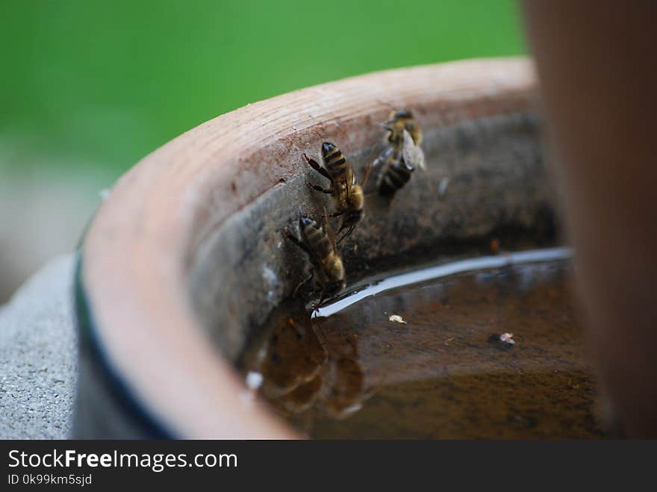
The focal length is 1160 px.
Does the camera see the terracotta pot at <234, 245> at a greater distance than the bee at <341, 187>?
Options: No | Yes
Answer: No
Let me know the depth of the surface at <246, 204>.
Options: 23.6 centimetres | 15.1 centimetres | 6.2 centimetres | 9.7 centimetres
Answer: 15.1 centimetres
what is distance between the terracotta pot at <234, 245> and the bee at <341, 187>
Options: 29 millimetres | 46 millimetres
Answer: 29 millimetres
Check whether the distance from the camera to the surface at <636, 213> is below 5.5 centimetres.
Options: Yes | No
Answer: No
